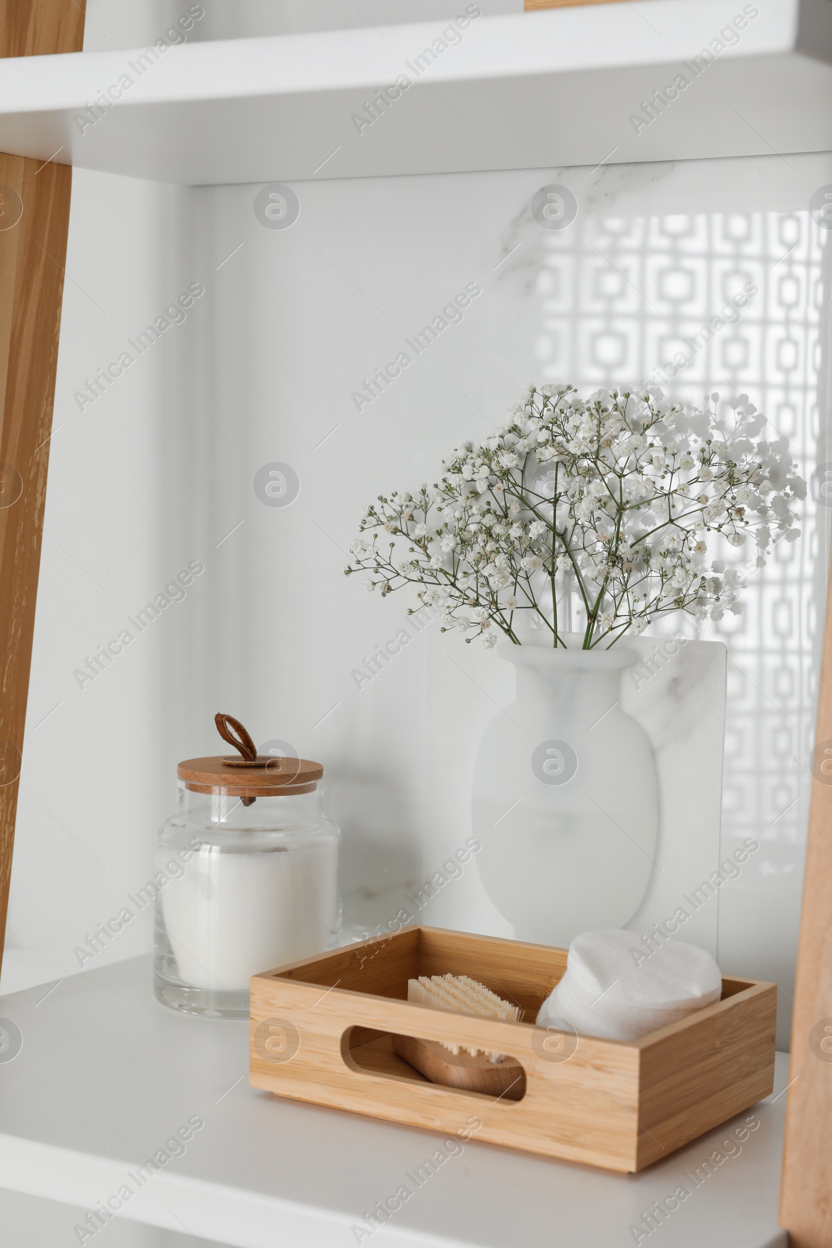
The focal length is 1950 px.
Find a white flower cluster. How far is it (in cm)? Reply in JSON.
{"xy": [588, 517], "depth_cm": 80.9}
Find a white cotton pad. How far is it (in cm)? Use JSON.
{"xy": [630, 985], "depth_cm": 69.1}
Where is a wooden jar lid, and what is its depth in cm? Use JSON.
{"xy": [249, 775], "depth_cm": 80.9}
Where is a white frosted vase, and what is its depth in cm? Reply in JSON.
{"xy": [565, 794], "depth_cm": 81.7}
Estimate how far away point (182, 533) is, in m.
0.929
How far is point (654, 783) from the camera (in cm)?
81.9
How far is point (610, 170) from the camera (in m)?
0.819
